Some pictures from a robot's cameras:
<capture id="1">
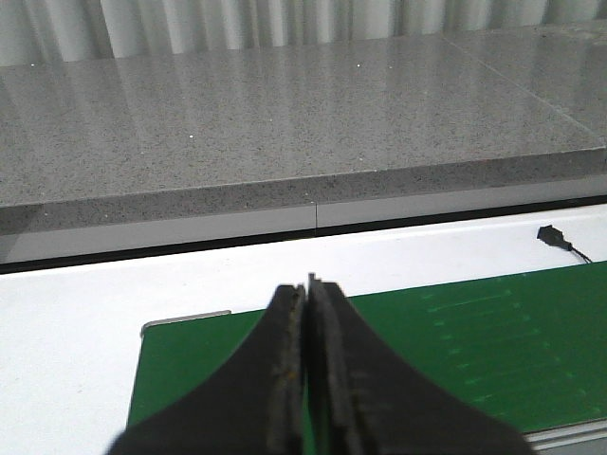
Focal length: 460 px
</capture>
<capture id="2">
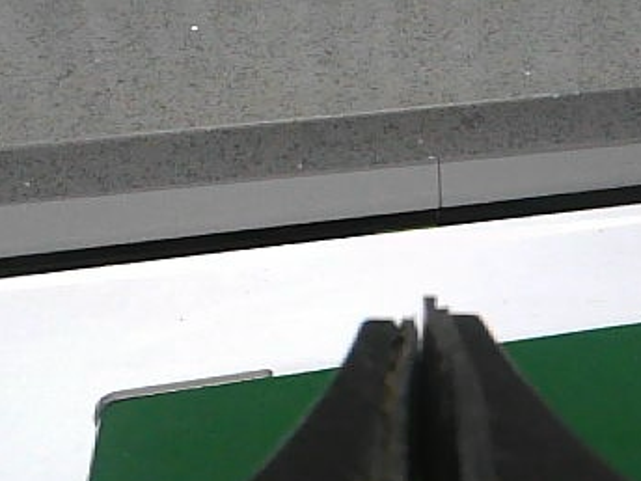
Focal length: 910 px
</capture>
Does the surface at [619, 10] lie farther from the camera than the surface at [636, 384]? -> yes
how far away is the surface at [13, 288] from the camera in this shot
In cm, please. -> 62 centimetres
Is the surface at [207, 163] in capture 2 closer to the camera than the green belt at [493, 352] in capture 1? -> no
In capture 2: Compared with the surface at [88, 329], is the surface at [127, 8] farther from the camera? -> yes
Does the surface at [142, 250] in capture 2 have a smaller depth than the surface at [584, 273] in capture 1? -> no
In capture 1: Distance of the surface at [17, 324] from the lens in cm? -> 52 centimetres
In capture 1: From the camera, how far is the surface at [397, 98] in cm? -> 78 centimetres
